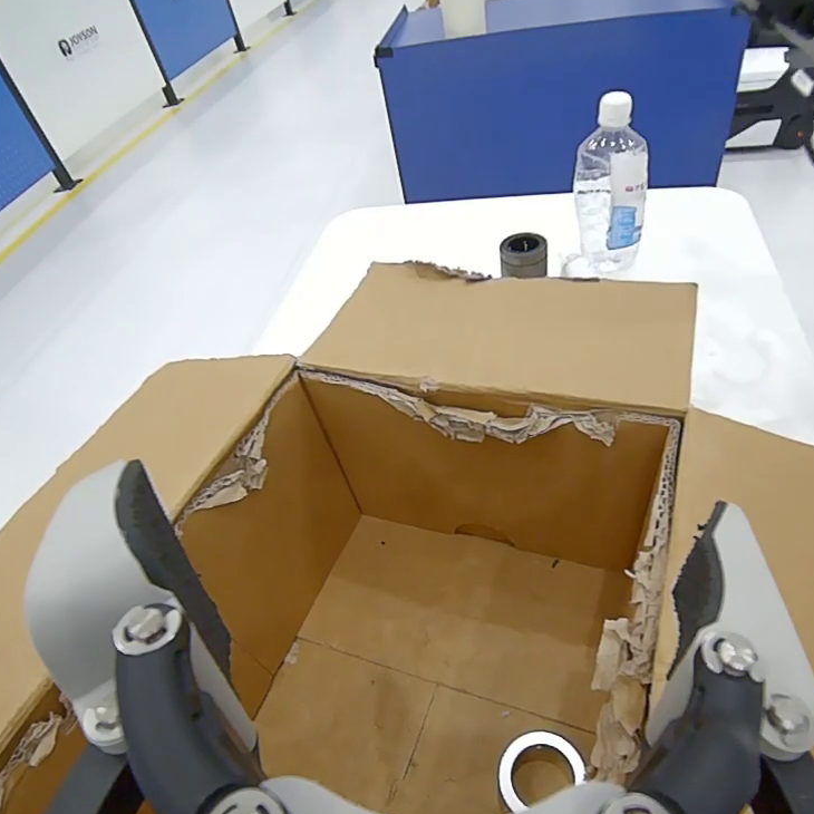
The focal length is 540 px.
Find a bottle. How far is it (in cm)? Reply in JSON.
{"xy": [612, 161], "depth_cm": 54.6}
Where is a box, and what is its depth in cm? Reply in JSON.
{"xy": [434, 524], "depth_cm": 42.2}
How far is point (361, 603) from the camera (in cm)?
40.0
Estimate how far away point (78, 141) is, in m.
2.842
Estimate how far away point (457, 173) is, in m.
1.065
